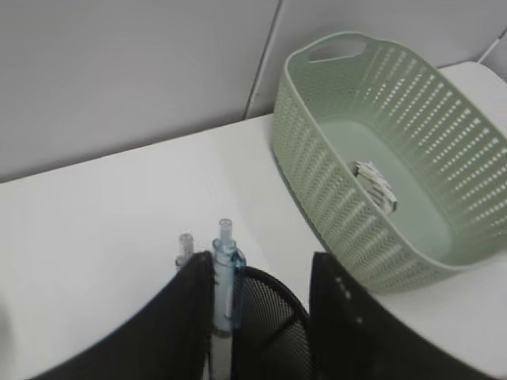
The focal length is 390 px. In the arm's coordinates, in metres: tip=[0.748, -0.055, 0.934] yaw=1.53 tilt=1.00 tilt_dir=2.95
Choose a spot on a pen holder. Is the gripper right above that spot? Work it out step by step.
Pen holder: at (269, 333)
Going straight down, the gripper lands at: (199, 367)
Gap right in the image ≈ 0.024 m
Gap up in the image ≈ 0.003 m
Image right, in the arm's axes = (cos(yaw), sin(yaw)) = (cos(1.53), sin(1.53)) = (0.041, 0.999)
Image up, in the arm's axes = (-sin(yaw), cos(yaw)) = (-0.999, 0.041)
Move = gap right × image right + gap up × image up = 0.024 × (0.041, 0.999) + 0.003 × (-0.999, 0.041) = (-0.002, 0.024) m
Target = tip + move = (0.748, -0.055) + (-0.002, 0.024) = (0.746, -0.031) m
Distance to move = √((-0.002)² + 0.024²) = 0.024 m
Lined up (within 0.02 m)? 0.024 ≥ 0.02, so no
